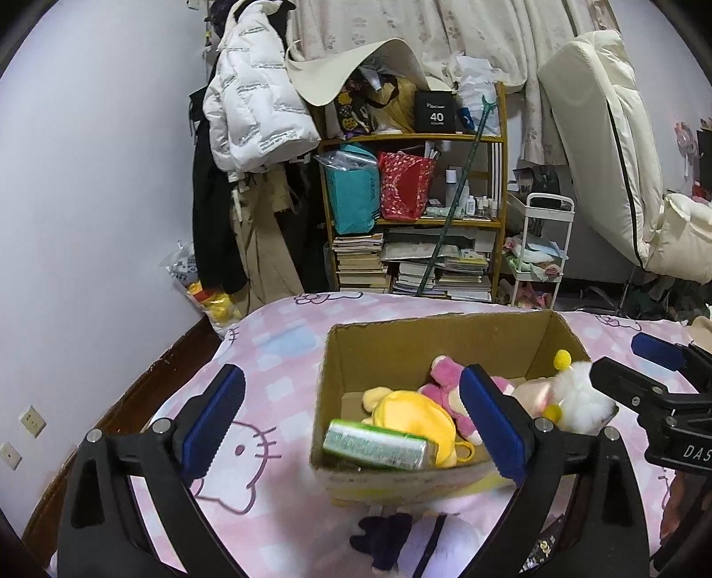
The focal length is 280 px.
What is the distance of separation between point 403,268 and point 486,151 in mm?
637

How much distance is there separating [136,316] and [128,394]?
315mm

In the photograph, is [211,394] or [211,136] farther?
[211,136]

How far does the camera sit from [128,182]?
68.9 cm

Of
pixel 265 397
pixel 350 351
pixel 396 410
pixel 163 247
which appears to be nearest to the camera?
pixel 396 410

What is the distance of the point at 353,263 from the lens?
1088mm

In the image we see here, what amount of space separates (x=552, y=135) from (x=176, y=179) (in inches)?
61.43

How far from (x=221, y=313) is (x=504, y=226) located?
1.146m

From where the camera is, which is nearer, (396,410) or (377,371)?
(396,410)

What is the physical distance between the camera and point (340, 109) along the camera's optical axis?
0.809 metres

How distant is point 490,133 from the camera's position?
0.768m

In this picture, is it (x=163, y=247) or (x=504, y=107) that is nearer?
(x=504, y=107)

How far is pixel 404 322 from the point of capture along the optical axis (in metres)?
0.250

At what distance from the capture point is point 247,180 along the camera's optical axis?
86.7 centimetres

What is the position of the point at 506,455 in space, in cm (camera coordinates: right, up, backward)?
(4.6, -5.0, -6.3)

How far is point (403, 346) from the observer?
0.263 meters

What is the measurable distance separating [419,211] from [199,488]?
100.1 cm

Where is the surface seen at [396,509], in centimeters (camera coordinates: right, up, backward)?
(3.7, -19.7, -18.6)

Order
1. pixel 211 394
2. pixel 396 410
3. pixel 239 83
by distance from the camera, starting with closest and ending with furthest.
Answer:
pixel 211 394 → pixel 396 410 → pixel 239 83

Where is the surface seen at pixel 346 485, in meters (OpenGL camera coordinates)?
(-0.006, -0.131, -0.149)

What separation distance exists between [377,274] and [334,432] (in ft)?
3.086

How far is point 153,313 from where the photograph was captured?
876 millimetres

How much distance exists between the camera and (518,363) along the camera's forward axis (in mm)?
276
